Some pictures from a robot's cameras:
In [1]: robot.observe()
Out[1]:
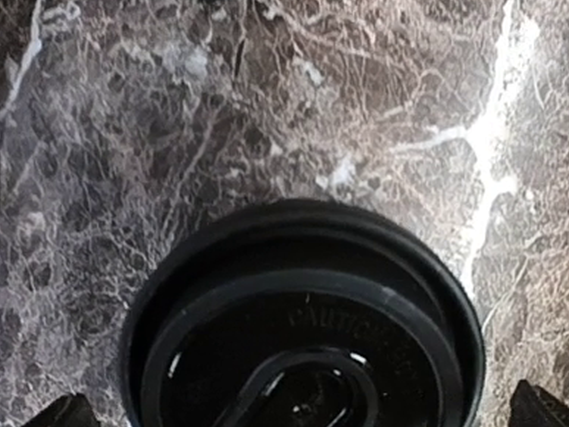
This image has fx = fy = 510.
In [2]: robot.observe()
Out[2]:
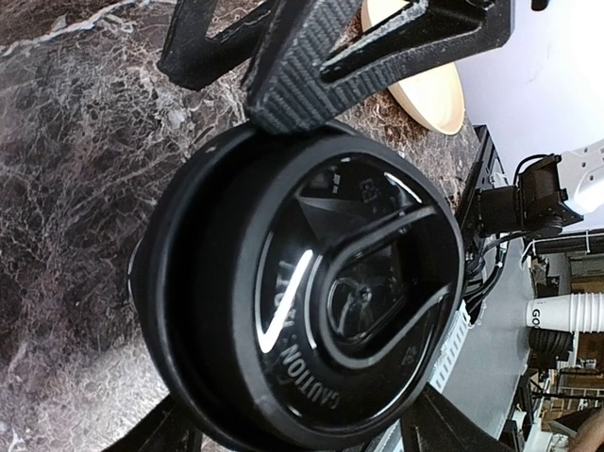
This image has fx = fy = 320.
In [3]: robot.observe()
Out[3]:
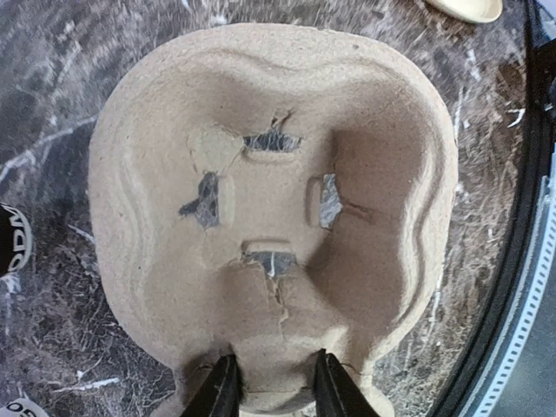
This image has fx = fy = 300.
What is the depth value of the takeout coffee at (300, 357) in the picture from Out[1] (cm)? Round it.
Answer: 10 cm
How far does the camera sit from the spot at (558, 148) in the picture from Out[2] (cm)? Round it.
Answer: 44 cm
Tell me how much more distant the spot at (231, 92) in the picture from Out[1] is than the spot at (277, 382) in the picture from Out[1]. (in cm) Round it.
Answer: 11 cm
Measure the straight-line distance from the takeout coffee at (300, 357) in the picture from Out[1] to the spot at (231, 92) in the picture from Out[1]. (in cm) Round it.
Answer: 14 cm
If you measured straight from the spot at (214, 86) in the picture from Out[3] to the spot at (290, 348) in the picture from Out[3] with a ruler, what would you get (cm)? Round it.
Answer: 8 cm
